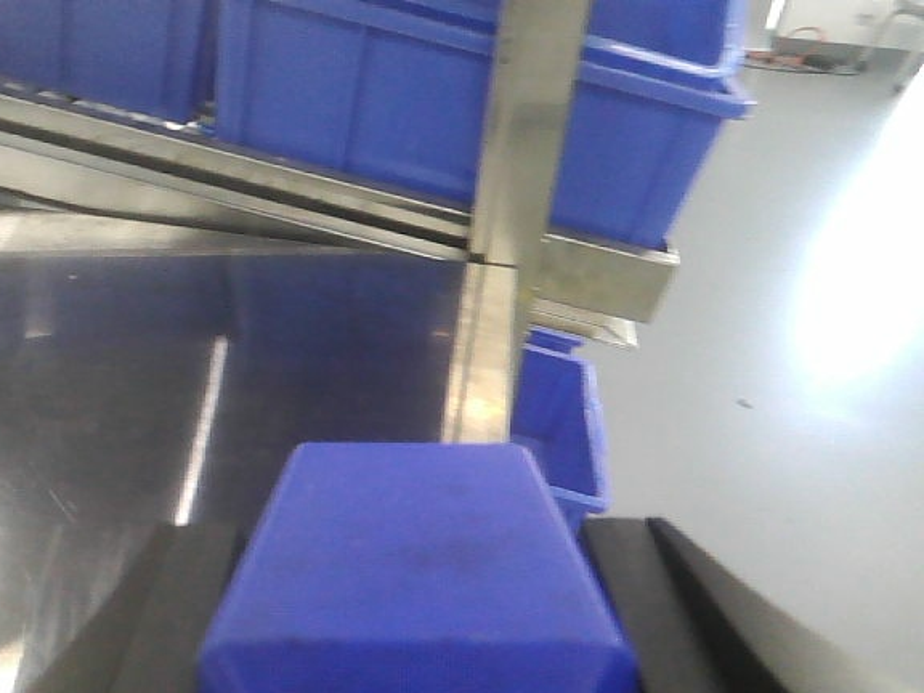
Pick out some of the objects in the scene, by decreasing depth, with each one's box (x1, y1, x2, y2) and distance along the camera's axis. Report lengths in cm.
- blue plastic bin: [512, 345, 610, 531], 138.1 cm
- blue plastic bin: [217, 0, 749, 247], 69.4 cm

